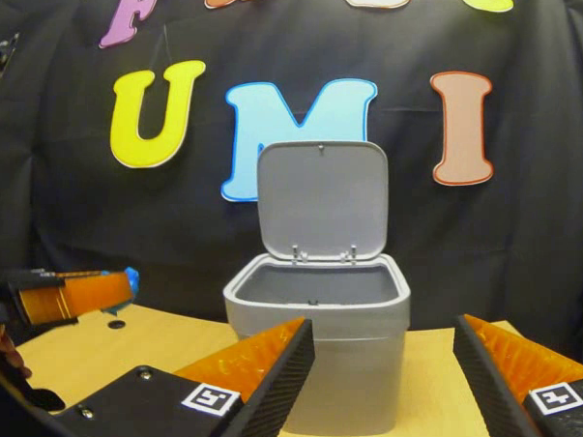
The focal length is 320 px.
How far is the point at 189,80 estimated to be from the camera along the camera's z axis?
2.280 feet

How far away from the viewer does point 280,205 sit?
0.460 metres

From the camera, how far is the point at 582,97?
42.0cm

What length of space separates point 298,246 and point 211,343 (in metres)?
0.373

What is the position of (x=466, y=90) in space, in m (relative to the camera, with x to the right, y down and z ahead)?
(0.382, -0.333, 0.555)

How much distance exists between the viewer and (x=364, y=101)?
1.990 ft

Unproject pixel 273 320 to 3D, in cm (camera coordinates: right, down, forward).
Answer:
(-2.3, 11.1, 28.4)

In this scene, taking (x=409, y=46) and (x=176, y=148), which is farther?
(x=176, y=148)

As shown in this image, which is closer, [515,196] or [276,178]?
[276,178]

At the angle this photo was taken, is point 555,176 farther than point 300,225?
Yes

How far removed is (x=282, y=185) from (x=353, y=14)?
21.54 inches

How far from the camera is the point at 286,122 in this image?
64.9cm

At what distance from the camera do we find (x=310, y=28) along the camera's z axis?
0.619 meters

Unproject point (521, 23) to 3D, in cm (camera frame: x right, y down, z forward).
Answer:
(55.8, -58.7, 47.2)

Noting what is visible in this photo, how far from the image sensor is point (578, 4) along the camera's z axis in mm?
313

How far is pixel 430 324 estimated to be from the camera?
0.695 m

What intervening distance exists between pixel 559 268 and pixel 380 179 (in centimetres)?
60.0

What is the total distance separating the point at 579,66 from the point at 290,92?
2.401 ft

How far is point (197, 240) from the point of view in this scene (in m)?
0.749

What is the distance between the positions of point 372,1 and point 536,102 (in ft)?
1.696

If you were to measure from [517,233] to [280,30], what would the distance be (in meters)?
0.842
